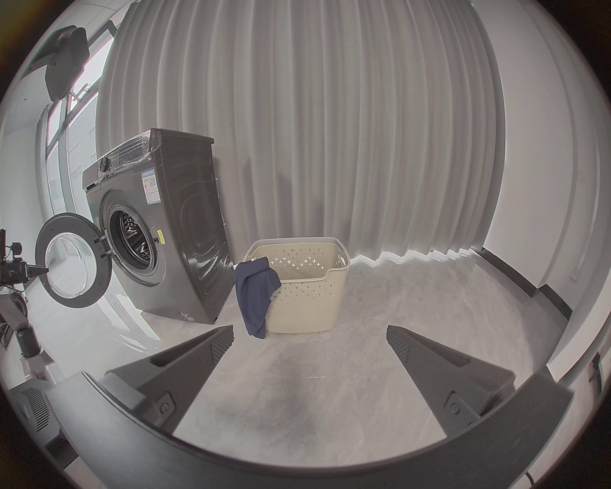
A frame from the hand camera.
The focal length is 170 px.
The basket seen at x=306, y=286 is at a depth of 21.9 in.
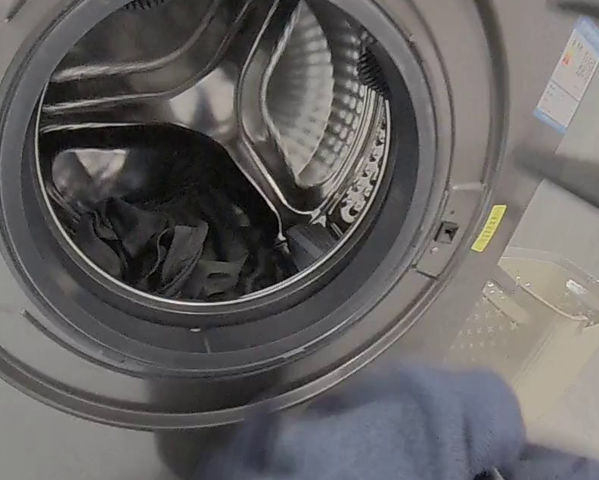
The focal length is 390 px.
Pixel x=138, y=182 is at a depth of 21.8 in.
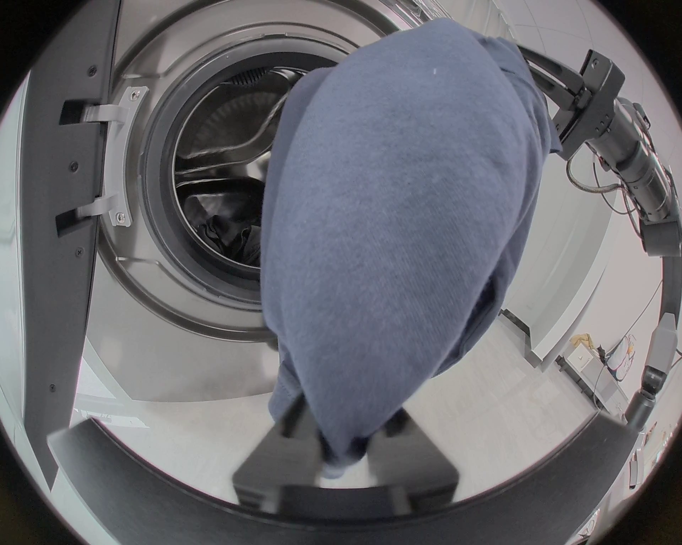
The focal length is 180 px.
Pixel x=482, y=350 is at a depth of 38.7 in.
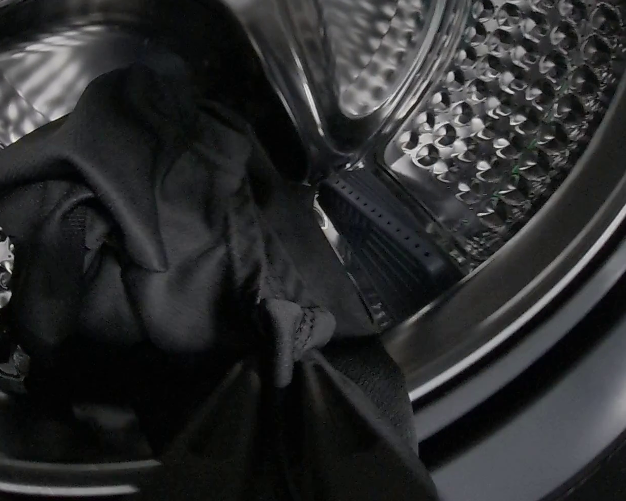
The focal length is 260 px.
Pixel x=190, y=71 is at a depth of 6.2 in.
